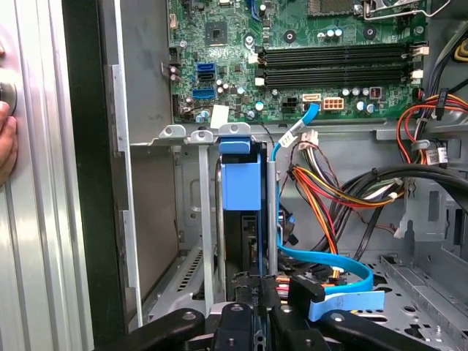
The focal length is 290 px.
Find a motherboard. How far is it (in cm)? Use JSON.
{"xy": [264, 58], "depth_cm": 27.6}
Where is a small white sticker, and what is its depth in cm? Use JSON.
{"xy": [220, 116], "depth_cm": 24.4}
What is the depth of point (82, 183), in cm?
15.1
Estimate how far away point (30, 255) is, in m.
0.35
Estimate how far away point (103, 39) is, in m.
0.14
